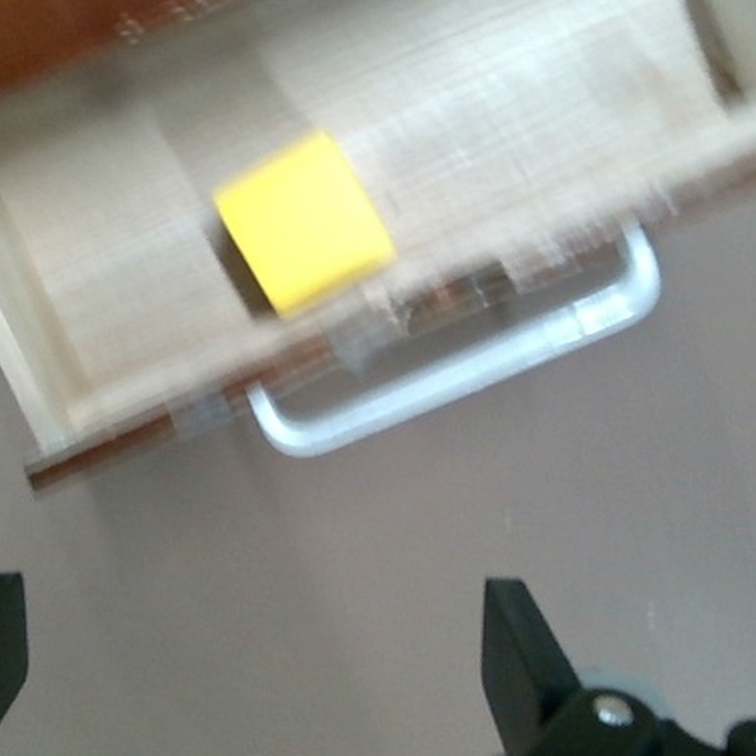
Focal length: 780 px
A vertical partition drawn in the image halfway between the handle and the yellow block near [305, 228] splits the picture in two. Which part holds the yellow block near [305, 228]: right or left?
Left
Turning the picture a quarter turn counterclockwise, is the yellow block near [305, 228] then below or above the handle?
Below
